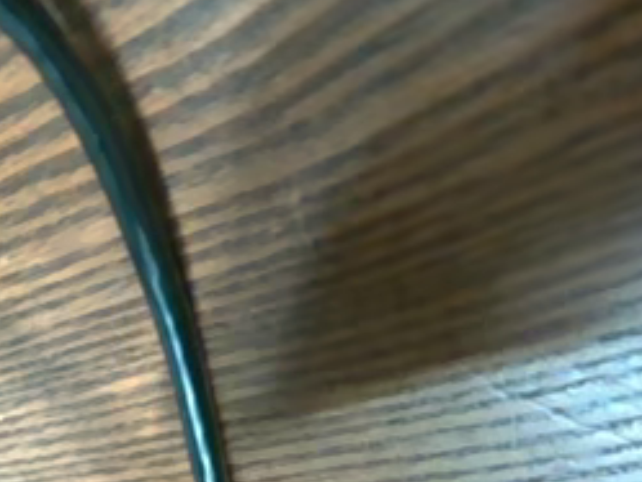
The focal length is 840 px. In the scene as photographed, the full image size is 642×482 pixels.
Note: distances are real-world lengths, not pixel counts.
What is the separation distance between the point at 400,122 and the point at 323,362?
0.107 ft

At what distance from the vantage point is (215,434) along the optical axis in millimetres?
106

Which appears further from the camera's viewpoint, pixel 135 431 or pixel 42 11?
pixel 135 431

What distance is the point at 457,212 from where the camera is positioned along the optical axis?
0.276ft

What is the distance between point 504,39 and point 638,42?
0.01m

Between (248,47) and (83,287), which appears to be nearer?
(248,47)

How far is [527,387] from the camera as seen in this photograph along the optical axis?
0.09 meters

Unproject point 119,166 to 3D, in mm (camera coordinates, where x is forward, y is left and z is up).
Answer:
(87, 21, 8)

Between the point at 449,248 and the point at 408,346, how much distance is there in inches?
0.55

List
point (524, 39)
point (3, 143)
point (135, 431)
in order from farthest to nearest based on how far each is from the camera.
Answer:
point (135, 431), point (3, 143), point (524, 39)

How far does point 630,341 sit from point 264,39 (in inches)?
1.80

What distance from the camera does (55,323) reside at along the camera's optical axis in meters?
0.11

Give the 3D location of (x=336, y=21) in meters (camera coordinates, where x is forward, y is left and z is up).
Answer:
(0.076, -0.001, 0.020)

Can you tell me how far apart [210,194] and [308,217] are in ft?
0.04

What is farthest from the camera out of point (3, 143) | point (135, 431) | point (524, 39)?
point (135, 431)

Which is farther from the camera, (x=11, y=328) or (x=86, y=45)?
(x=11, y=328)

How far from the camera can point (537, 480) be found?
100 millimetres

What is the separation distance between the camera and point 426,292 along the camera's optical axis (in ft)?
0.29

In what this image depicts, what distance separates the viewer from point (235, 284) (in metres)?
0.10

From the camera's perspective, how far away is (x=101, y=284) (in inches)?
4.05

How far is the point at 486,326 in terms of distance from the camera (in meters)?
0.09

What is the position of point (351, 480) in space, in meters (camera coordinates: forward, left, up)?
(0.109, -0.004, -0.031)

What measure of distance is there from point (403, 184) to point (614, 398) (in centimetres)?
3.2
